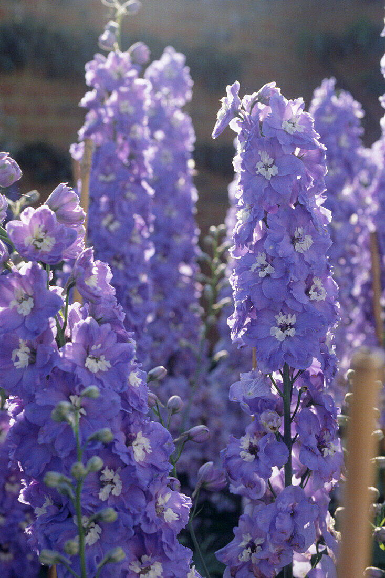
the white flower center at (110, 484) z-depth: 74.5cm
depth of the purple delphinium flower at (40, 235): 74.7cm
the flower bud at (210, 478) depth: 91.2cm
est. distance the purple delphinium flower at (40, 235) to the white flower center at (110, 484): 20.5cm
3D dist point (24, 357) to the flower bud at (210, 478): 26.2cm
